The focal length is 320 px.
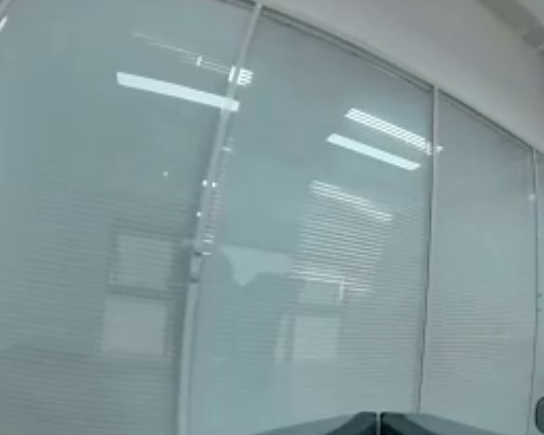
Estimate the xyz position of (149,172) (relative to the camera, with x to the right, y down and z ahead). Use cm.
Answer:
(-46.6, -17.1, 126.7)

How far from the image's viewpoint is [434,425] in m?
0.078

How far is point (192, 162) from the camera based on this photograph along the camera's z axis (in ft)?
4.321

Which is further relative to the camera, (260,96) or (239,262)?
(260,96)

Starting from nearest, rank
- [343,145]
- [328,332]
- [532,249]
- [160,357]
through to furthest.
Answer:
[160,357]
[328,332]
[343,145]
[532,249]

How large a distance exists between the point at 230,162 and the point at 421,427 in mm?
1329

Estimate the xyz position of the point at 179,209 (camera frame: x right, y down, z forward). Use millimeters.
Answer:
(-351, -34, 1269)

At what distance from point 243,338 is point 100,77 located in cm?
118.2

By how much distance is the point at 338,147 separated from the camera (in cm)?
150.9

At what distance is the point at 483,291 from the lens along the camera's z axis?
1573 millimetres

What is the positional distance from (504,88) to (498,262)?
1503mm

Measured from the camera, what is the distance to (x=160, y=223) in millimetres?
1238

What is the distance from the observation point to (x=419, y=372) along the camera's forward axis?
1365 mm

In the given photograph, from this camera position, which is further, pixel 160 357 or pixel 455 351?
pixel 455 351

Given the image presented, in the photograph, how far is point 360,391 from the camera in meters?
1.277

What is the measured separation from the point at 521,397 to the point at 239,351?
1.927m

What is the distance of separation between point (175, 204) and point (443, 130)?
1536 millimetres

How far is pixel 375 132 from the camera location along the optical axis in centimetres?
158.6

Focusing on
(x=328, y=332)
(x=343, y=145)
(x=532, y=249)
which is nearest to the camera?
(x=328, y=332)

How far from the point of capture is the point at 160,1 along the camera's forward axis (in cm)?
142.8

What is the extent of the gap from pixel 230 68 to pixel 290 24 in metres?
0.446

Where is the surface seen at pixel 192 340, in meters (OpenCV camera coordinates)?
(-0.308, 0.442, 1.167)
